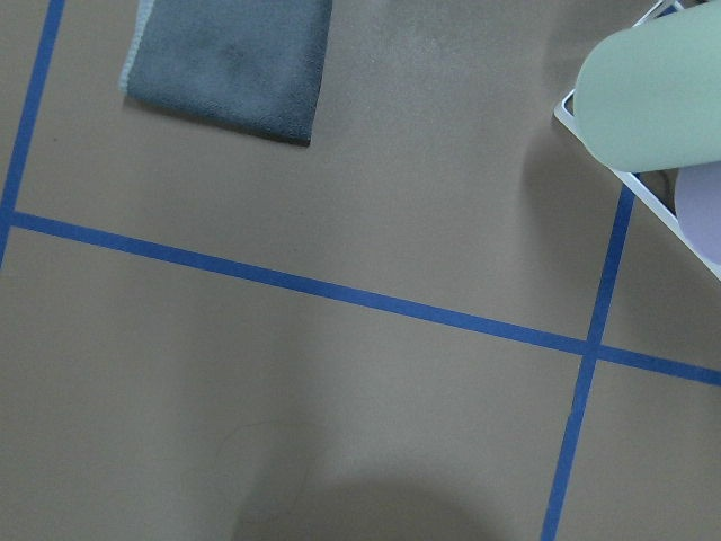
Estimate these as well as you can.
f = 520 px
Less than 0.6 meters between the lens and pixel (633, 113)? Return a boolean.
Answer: True
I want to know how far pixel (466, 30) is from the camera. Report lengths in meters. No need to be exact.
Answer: 0.34 meters.
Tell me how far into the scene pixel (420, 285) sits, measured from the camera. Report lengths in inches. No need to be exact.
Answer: 14 inches.
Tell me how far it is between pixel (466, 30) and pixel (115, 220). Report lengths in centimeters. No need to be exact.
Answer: 26 centimeters.
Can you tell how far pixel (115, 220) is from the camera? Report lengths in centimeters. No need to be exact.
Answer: 34 centimeters.
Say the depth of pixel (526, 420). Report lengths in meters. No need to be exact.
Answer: 0.35 meters.
